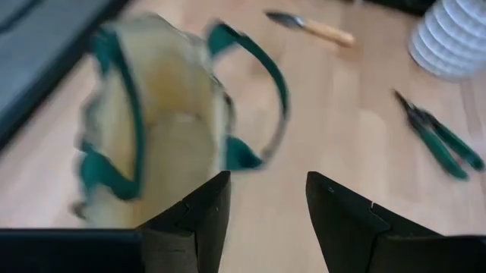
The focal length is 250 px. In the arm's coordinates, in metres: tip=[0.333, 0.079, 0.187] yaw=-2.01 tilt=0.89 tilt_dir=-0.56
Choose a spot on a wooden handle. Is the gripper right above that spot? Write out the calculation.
Wooden handle: pixel (317, 29)
Spot straight below the gripper: (231, 242)
Error right in the image ~ 0.150 m
Error up in the image ~ 0.368 m
Image right, in the arm's axes = (cos(yaw), sin(yaw)) = (cos(-2.01), sin(-2.01)) = (-0.425, -0.905)
Image up, in the arm's axes = (-sin(yaw), cos(yaw)) = (0.905, -0.425)
Move = error right * image right + error up * image up = 0.150 * (-0.425, -0.905) + 0.368 * (0.905, -0.425) = (0.269, -0.292) m
Goal = tip + move = (0.333, 0.079) + (0.269, -0.292) = (0.602, -0.213) m
Distance to move = sqrt(0.269**2 + (-0.292)**2) = 0.397 m
Lined up (within 0.02 m)? 0.397 >= 0.02, so no
